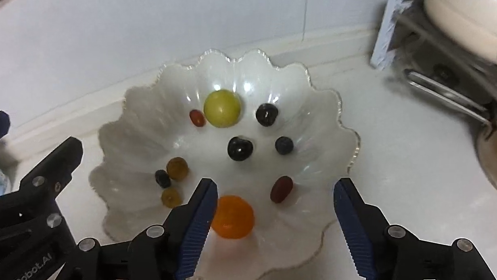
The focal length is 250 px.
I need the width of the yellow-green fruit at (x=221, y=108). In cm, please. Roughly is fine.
Roughly 5 centimetres.
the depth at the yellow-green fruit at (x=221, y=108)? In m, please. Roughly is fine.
0.30 metres from the camera.
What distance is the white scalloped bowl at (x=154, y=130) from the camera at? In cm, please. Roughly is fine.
Its depth is about 30 centimetres.
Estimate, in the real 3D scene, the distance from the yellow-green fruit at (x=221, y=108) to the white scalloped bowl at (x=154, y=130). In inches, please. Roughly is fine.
roughly 4 inches
